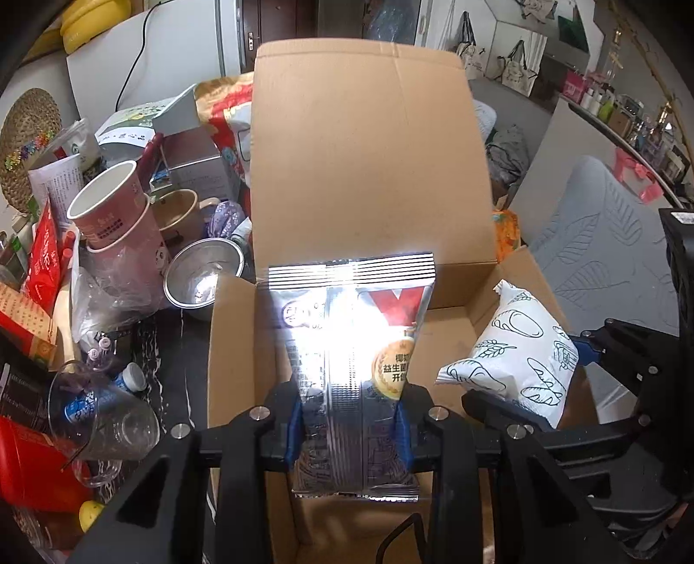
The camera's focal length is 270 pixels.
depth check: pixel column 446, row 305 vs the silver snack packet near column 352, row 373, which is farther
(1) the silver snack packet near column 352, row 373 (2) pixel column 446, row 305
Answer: (2)
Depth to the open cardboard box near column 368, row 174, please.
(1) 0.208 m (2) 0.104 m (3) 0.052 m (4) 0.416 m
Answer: (1)
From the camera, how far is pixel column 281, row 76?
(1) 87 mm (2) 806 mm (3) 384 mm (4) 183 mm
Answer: (4)
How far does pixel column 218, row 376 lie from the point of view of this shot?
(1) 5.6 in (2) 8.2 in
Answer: (1)
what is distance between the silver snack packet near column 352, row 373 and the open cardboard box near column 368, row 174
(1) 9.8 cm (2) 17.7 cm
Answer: (2)
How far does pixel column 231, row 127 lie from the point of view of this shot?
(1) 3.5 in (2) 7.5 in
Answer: (2)
